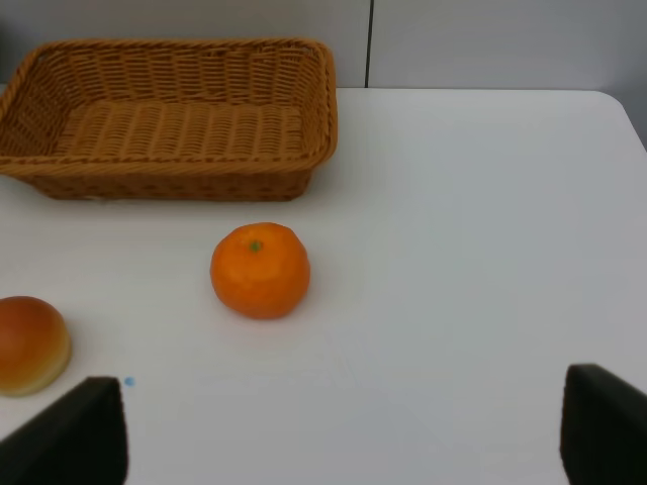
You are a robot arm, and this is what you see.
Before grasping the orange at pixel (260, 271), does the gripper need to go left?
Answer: Yes
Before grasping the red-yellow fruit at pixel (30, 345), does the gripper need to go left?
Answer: Yes
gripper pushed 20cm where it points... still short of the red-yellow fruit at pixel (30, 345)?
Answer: Yes
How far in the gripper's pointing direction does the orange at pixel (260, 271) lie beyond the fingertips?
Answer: 29.1cm
